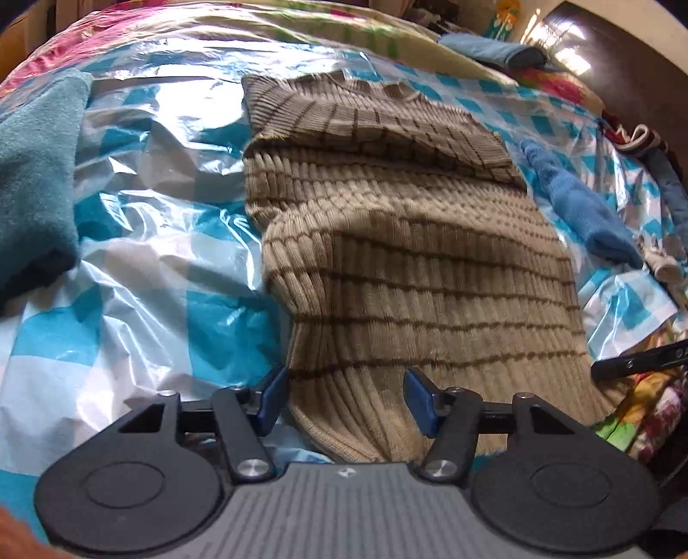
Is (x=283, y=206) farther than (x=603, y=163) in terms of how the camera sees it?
No

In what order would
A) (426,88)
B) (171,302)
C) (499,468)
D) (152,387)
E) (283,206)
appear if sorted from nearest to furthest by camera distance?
(499,468), (152,387), (171,302), (283,206), (426,88)

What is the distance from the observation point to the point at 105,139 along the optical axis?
0.218 meters

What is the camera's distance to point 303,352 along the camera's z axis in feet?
0.550

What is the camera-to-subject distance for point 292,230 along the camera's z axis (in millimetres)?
196

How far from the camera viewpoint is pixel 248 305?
0.568ft

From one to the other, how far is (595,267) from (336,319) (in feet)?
1.171

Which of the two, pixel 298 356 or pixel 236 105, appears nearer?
pixel 298 356

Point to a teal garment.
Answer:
[35,172]

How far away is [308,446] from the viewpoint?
154 mm

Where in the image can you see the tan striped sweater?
(413, 267)

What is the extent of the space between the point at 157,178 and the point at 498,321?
0.291m

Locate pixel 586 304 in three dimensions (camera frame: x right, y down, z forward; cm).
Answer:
(26.9, 0.6, 28.6)

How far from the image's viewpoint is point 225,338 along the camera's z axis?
0.156m

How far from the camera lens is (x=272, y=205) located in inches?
9.48

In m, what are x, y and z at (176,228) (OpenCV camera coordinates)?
(-0.121, -0.050, 0.201)

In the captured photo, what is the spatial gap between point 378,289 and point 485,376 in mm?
96

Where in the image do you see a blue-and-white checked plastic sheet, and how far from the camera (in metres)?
[142,301], 0.147 metres

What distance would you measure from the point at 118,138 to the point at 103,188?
0.075 meters

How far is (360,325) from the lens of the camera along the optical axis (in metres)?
0.186
